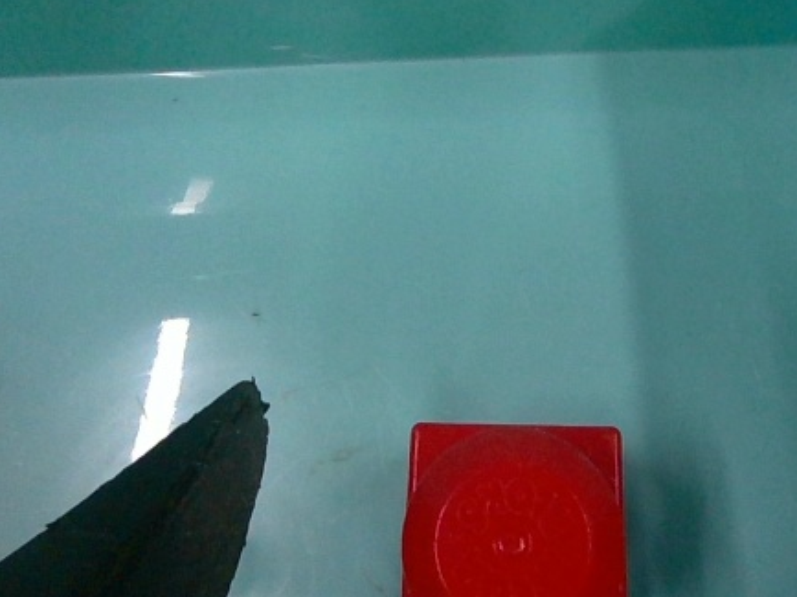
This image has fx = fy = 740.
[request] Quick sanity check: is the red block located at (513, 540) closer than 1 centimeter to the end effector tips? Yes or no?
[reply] No.
